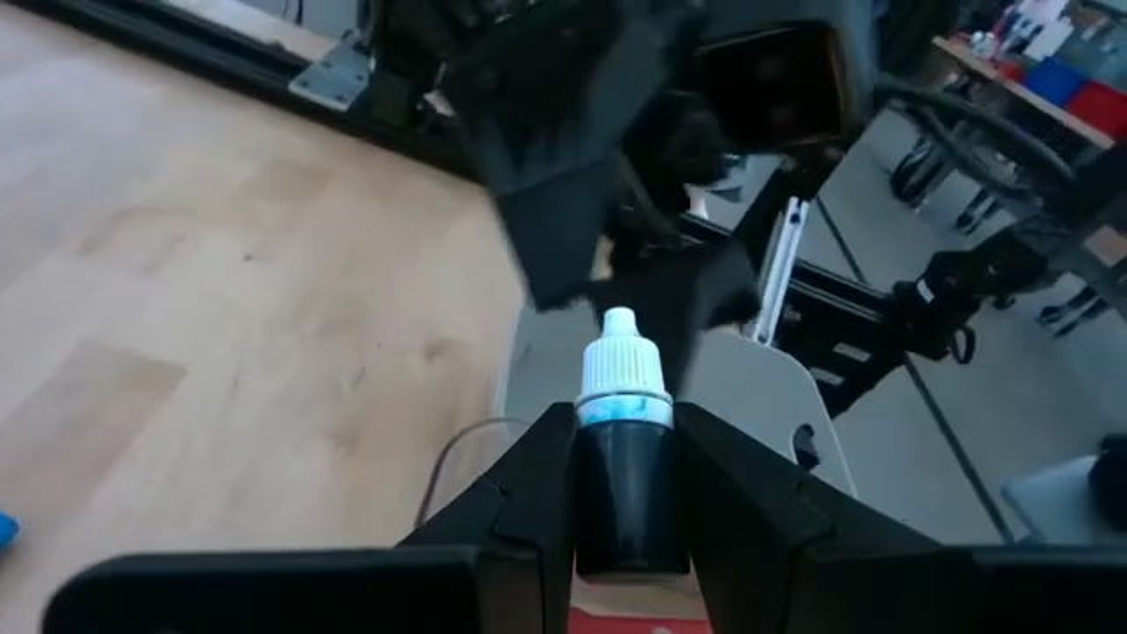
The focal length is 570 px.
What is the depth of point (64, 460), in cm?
24.0
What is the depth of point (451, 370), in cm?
35.9
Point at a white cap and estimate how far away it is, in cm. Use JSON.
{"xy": [620, 358], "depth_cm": 10.6}
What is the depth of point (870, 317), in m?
0.61
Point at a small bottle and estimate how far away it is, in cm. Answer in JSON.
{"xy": [631, 545], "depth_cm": 8.7}
